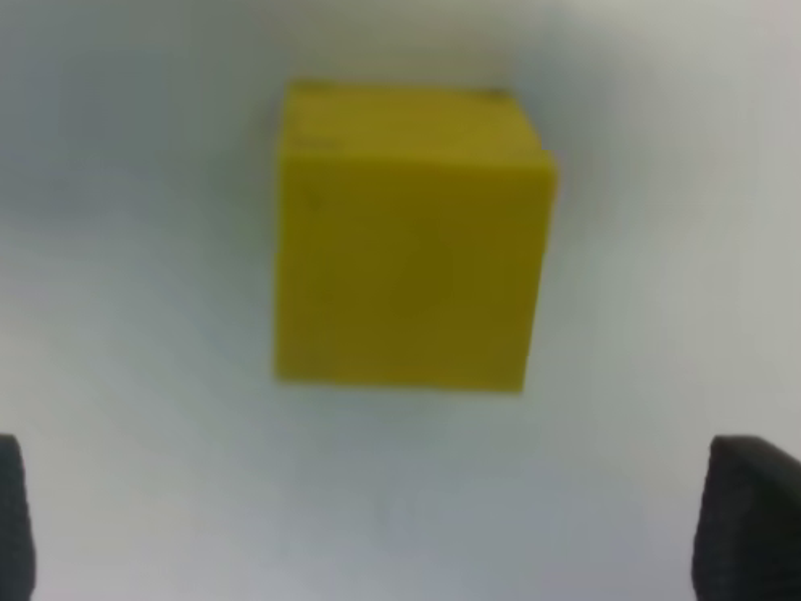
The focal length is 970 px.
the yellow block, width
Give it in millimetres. roughly 38 millimeters
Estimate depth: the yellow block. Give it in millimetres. roughly 136 millimeters
